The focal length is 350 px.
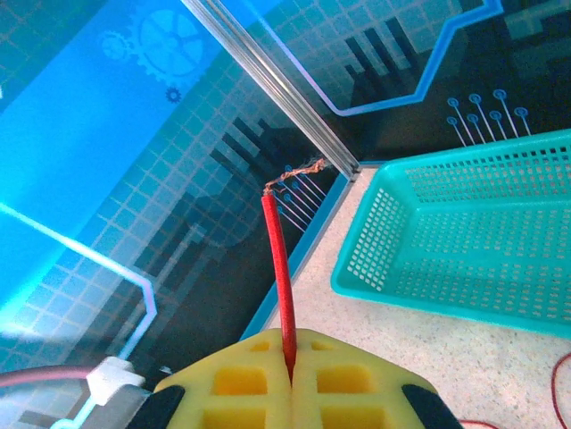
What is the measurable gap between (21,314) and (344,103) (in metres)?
0.70

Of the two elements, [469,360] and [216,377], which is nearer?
[216,377]

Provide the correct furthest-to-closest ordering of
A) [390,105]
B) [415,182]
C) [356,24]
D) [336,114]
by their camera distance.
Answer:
[336,114]
[390,105]
[415,182]
[356,24]

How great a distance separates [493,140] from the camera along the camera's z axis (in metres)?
0.59

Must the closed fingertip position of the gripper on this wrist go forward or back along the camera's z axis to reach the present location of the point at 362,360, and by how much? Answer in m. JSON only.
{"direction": "back", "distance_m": 0.021}

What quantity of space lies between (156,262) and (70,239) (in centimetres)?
15.3

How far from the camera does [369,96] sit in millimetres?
672

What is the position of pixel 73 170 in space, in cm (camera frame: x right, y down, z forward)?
(-36.3, -8.1, 59.0)

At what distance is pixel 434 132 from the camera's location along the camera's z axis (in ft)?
2.16

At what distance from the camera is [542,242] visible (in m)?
0.47

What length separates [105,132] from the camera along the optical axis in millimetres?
611

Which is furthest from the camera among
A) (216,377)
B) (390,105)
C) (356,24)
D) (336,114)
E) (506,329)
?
(336,114)

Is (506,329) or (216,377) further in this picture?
(506,329)

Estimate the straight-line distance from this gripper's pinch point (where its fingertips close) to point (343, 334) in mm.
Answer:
548

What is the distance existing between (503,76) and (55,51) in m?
0.69

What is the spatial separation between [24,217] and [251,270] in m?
0.44

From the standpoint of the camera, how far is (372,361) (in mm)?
71

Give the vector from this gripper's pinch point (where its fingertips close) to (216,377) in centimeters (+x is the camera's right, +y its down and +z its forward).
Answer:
(-1.5, -0.3, -2.4)

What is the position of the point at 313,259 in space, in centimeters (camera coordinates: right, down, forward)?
(6.0, 9.2, 77.8)

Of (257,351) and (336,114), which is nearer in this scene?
(257,351)

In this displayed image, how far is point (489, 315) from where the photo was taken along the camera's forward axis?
36.4cm

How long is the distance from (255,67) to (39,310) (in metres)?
0.61

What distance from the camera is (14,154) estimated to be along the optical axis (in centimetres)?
54.4

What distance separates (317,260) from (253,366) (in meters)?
0.70

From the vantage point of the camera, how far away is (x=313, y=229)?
2.825ft

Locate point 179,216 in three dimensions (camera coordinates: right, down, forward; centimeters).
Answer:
(-21.4, -0.3, 69.8)

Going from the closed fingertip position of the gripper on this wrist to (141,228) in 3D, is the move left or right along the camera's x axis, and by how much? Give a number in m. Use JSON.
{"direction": "left", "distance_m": 0.277}
